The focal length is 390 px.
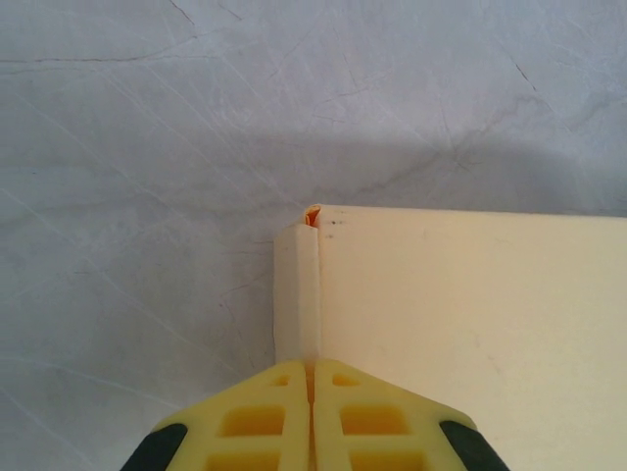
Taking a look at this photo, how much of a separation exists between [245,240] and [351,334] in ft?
0.170

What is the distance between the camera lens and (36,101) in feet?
0.361

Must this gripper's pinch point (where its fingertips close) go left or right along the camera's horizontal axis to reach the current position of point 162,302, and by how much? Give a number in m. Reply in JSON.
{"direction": "left", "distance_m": 0.046}

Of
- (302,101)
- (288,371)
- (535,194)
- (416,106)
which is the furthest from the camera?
(535,194)

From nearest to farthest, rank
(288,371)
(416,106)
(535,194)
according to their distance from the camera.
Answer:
(288,371)
(416,106)
(535,194)

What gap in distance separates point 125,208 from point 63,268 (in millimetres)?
24

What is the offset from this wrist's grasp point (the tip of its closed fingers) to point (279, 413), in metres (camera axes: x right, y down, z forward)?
(-0.006, -0.003, -0.024)

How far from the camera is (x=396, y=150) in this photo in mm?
158

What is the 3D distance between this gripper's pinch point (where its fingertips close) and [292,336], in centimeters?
1.2

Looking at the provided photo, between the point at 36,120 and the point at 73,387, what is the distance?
77mm

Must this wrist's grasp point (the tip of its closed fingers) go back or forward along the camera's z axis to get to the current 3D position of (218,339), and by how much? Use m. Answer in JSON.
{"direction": "forward", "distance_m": 0.031}

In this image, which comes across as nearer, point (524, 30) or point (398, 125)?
point (398, 125)

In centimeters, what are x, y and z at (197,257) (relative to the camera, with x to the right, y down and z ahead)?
(-3.5, 0.7, 12.3)

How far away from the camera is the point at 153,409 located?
0.375 feet

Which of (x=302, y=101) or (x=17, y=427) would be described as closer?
(x=17, y=427)

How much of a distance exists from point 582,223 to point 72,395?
0.159 m

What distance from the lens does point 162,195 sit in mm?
121

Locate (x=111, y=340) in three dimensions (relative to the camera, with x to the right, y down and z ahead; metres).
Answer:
(-0.058, 0.030, 0.112)

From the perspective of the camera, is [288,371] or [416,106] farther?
[416,106]

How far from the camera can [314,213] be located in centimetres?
10.5

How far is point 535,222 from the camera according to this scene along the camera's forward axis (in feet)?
0.375

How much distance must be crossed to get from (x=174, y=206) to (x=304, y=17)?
0.290ft

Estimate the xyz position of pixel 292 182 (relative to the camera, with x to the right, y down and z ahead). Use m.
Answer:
(-0.006, -0.020, 0.139)

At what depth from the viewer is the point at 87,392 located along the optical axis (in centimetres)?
10.8

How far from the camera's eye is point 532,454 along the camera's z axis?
0.339ft

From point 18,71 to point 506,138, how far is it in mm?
194

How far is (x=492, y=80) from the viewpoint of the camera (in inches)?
7.23
